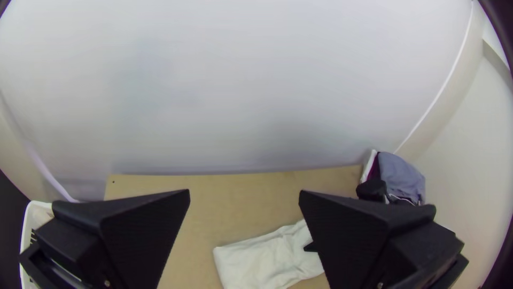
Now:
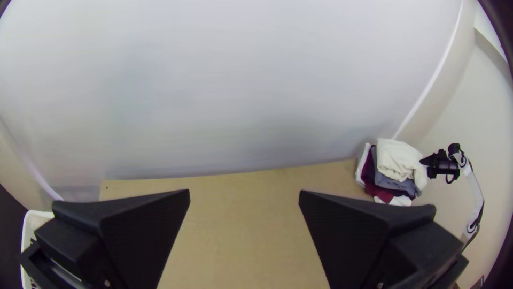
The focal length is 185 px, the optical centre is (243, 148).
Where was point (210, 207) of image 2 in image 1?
[215, 207]
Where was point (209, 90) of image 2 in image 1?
[221, 90]
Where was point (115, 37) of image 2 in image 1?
[129, 31]
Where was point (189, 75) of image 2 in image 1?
[202, 73]
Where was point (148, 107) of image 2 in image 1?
[159, 103]
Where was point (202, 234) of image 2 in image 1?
[206, 233]
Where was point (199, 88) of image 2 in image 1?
[211, 87]
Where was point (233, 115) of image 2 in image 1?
[243, 116]
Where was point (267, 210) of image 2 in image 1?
[272, 212]
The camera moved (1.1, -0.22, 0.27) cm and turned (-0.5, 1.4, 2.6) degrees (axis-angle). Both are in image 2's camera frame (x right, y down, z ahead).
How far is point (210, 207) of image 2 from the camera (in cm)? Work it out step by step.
In image 1: (215, 207)
Lens distortion: small
With the camera's turn undone = (215, 207) rotated by (0.5, -1.4, -2.6) degrees = (213, 207)
Parallax in x = 213 - 210 = 3 px, too small to triangulate
Estimated depth ≈ 48.6 cm
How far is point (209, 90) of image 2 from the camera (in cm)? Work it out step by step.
In image 1: (221, 90)
Lens distortion: small
With the camera's turn undone = (221, 90) rotated by (0.5, -1.4, -2.6) degrees = (214, 89)
Parallax in x = 214 - 209 = 5 px, too small to triangulate
Estimated depth ≈ 39.9 cm
